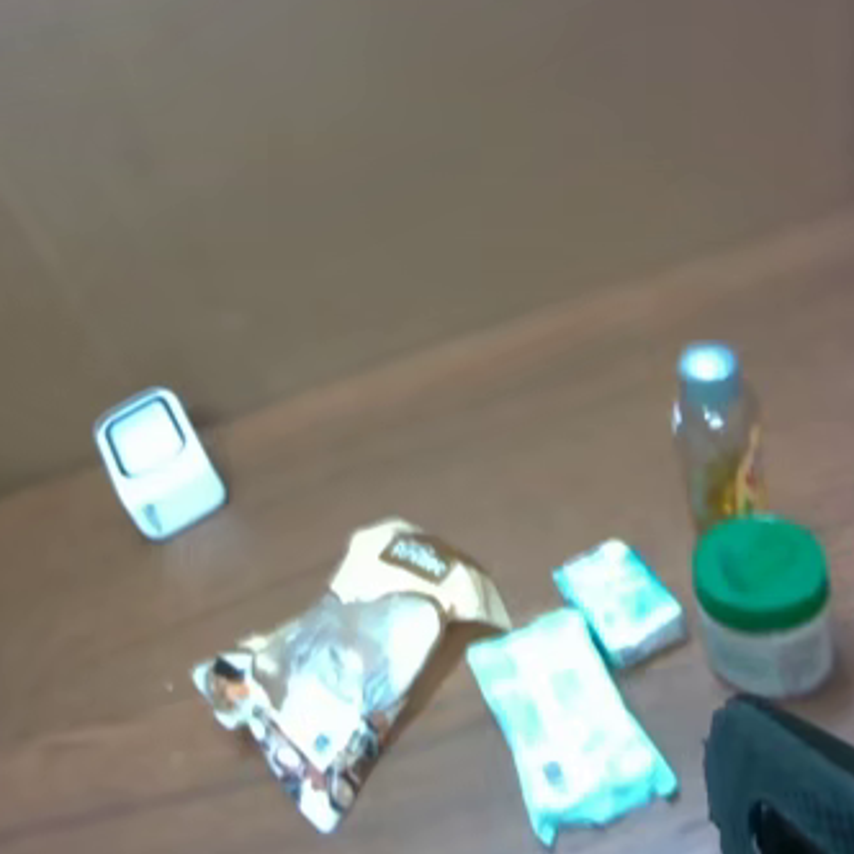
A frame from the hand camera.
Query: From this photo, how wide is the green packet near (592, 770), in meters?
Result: Something like 0.070 m.
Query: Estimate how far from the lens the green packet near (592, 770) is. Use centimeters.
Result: That's 45.6 cm.
